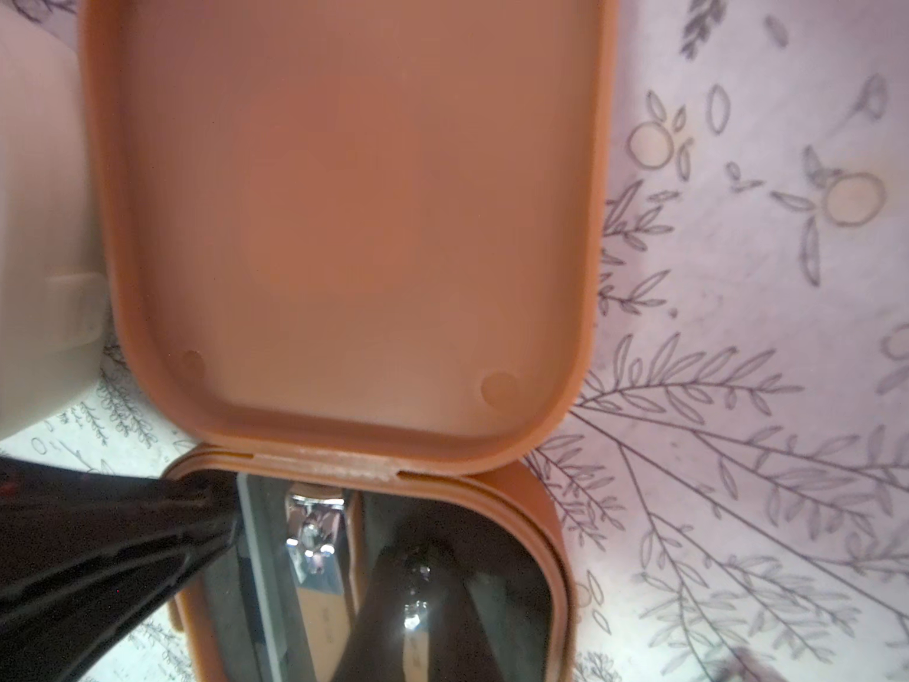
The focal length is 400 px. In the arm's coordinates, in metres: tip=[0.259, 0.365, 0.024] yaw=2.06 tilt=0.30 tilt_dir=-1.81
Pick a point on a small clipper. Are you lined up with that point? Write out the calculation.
Small clipper: pixel (416, 666)
Spot straight below the gripper: (426, 543)
Offset right in the picture ~ -0.001 m
Offset up in the picture ~ -0.034 m
Picture right, in the arm's axes = (cos(yaw), sin(yaw)) = (cos(2.06), sin(2.06)) = (-0.470, 0.883)
Picture up, in the arm's axes = (-sin(yaw), cos(yaw)) = (-0.883, -0.470)
Move = offset right * picture right + offset up * picture up = -0.001 * (-0.470, 0.883) + (-0.034) * (-0.883, -0.470) = (0.030, 0.015) m
Goal = tip + move = (0.259, 0.365) + (0.030, 0.015) = (0.289, 0.380) m
Distance to move = sqrt(0.030**2 + 0.015**2) = 0.034 m
Lined up (within 0.02 m)? 0.034 >= 0.02, so no
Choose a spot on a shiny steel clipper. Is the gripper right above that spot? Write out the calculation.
Shiny steel clipper: pixel (315, 552)
Spot straight below the gripper: (426, 543)
Offset right in the picture ~ -0.024 m
Offset up in the picture ~ 0.005 m, ignoring height (the point only appears below the landing spot because of the viewpoint)
Picture right, in the arm's axes = (cos(yaw), sin(yaw)) = (cos(2.06), sin(2.06)) = (-0.470, 0.883)
Picture up, in the arm's axes = (-sin(yaw), cos(yaw)) = (-0.883, -0.470)
Move = offset right * picture right + offset up * picture up = -0.024 * (-0.470, 0.883) + 0.005 * (-0.883, -0.470) = (0.007, -0.024) m
Goal = tip + move = (0.259, 0.365) + (0.007, -0.024) = (0.266, 0.341) m
Distance to move = sqrt(0.007**2 + (-0.024)**2) = 0.025 m
Lined up (within 0.02 m)? 0.025 >= 0.02, so no
